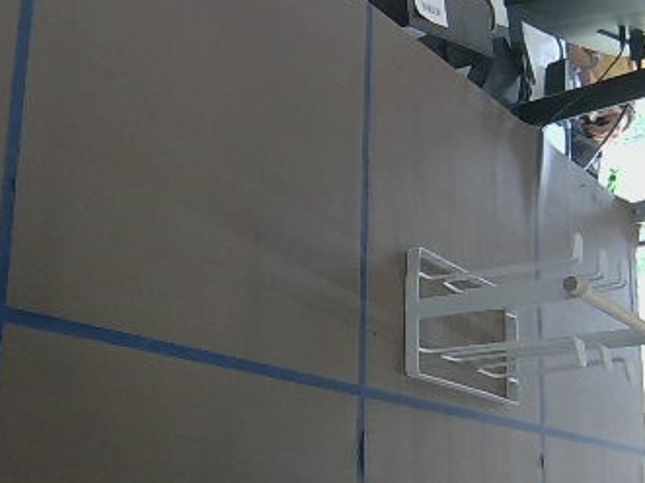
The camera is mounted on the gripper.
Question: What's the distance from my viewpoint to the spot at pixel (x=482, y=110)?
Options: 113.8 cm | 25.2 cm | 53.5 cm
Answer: 113.8 cm

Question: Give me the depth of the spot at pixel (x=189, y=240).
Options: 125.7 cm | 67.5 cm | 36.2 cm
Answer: 67.5 cm

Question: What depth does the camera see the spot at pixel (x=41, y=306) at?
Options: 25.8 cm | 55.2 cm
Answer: 55.2 cm

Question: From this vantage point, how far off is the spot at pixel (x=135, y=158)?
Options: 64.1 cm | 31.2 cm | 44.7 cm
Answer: 64.1 cm

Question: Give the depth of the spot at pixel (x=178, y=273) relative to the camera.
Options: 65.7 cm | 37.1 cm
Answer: 65.7 cm

